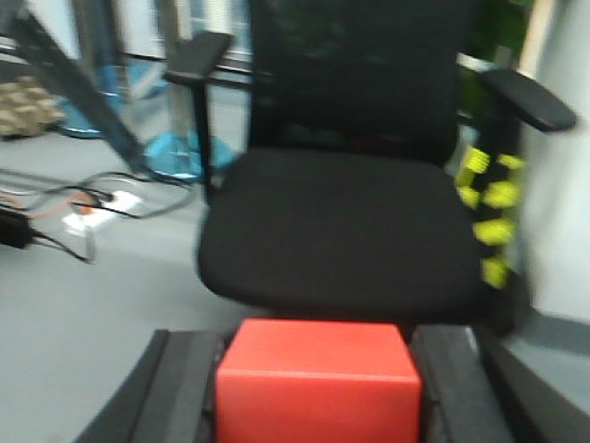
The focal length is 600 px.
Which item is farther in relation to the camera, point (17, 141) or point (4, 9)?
point (17, 141)

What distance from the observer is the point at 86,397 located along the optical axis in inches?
50.01

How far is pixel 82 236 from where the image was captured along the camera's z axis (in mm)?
1694

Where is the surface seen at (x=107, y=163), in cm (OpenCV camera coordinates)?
(-62.1, -19.4, 201.8)

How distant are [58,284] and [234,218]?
66.5 centimetres

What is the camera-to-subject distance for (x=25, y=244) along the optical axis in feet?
5.436

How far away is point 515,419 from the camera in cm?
8.3

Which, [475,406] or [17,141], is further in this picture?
[17,141]

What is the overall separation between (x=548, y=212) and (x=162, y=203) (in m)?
1.084

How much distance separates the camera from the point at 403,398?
0.094m

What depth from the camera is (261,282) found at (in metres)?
0.982

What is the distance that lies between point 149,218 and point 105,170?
32.4 cm

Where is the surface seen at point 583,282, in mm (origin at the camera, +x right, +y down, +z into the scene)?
(655, 138, 1373)

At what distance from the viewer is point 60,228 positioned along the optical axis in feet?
5.648

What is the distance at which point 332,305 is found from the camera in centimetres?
96.4

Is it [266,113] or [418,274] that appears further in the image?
[266,113]

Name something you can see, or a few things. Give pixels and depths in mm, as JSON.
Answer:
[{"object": "magnetic block", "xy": [317, 421], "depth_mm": 94}]

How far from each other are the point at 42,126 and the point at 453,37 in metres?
1.569
